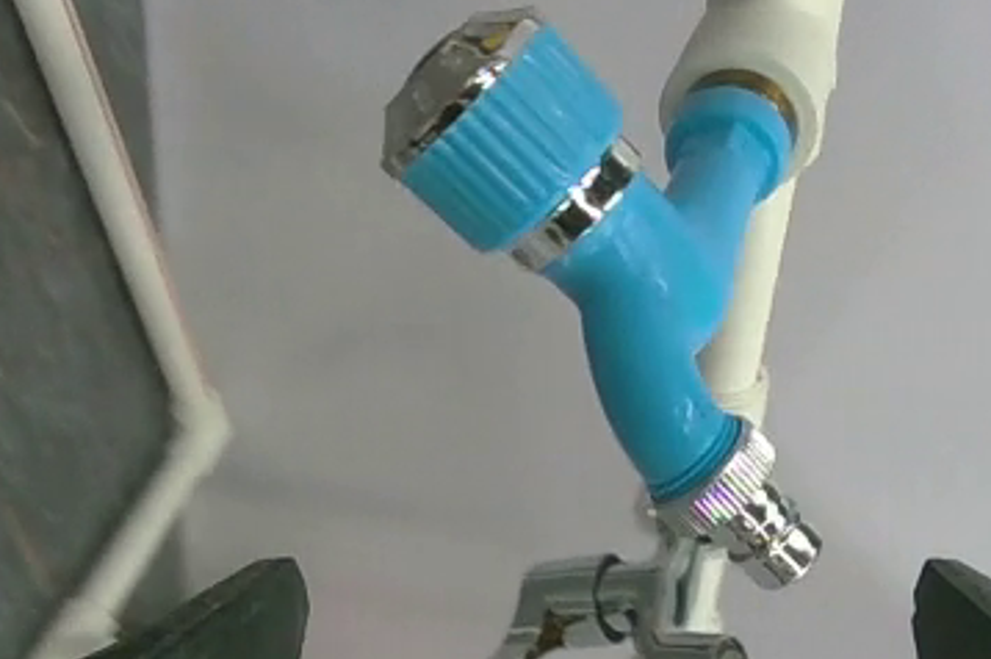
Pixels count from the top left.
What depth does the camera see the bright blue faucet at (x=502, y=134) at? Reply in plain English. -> It's 17 centimeters away.
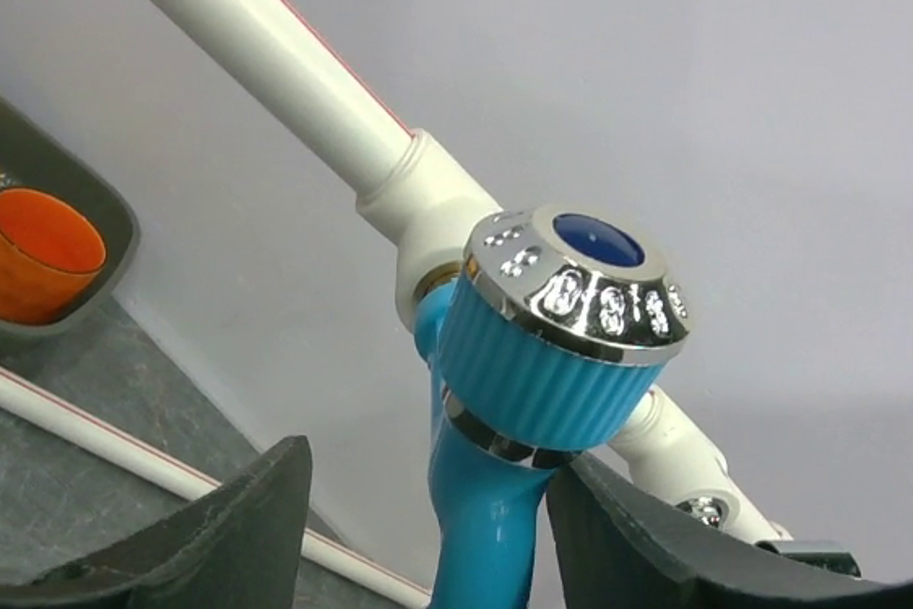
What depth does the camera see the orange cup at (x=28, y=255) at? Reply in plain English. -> It's 46 centimeters away.
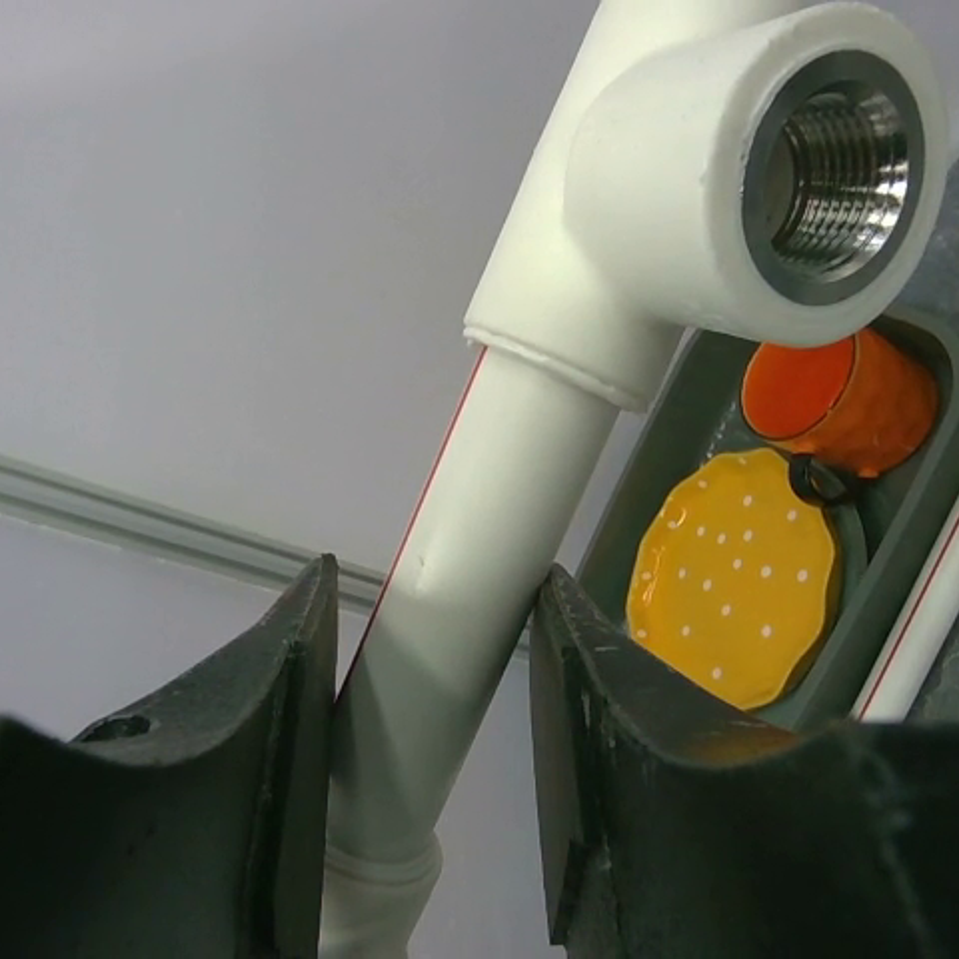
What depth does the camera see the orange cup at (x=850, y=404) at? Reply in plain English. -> It's 45 centimeters away.
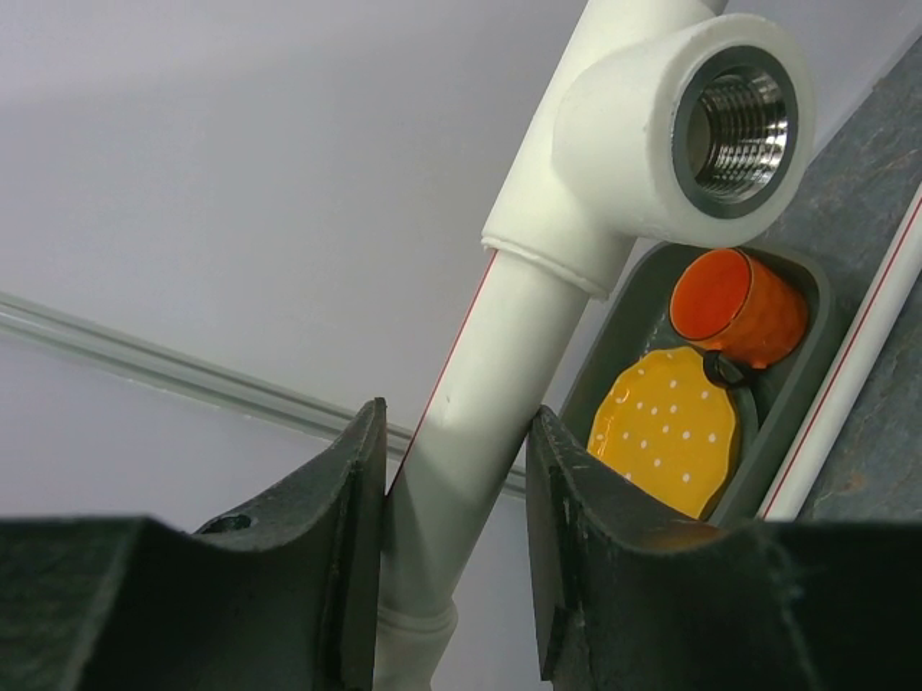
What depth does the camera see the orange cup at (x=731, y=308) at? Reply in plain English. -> It's 47 centimeters away.
